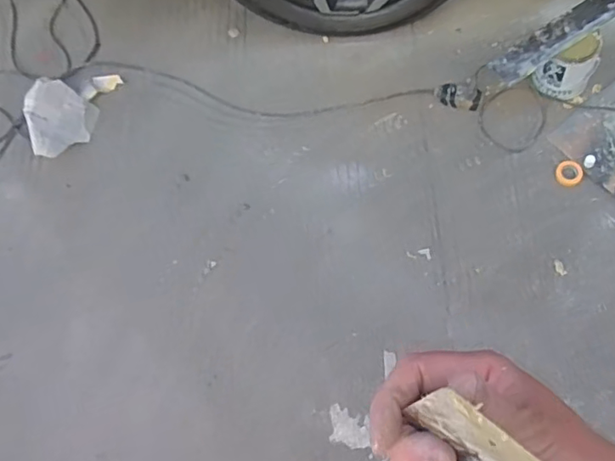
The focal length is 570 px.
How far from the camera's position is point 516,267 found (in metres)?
1.316

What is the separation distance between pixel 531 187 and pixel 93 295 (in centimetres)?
109.4

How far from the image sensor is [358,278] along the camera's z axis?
1367 mm

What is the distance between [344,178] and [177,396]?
25.56 inches

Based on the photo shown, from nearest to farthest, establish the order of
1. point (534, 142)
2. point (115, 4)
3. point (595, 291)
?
point (595, 291) → point (534, 142) → point (115, 4)

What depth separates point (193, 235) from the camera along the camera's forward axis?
1.500 m

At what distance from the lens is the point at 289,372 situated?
4.364ft

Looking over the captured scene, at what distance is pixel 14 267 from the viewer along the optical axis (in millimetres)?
1498

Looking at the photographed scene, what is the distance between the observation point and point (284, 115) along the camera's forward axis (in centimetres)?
160.3

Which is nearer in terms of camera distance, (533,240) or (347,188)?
(533,240)

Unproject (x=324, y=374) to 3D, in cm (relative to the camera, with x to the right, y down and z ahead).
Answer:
(4.5, 33.0, 131.2)

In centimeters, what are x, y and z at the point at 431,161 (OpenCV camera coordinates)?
(32.4, -17.8, 144.4)

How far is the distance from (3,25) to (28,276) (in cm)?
83.1

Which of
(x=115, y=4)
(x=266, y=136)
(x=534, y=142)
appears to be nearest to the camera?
(x=534, y=142)

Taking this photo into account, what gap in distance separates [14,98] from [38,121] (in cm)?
16.6

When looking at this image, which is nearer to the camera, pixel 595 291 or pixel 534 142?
pixel 595 291

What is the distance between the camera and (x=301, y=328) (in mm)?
1352

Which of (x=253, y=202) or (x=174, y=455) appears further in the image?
(x=253, y=202)

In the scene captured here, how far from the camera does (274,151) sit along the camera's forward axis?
5.129ft

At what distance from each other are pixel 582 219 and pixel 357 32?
803 millimetres

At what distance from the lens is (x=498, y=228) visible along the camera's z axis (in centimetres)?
134.9

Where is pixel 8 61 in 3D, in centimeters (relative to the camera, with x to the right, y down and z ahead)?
(-82.2, -47.7, 180.8)

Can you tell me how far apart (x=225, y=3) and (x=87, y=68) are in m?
0.429
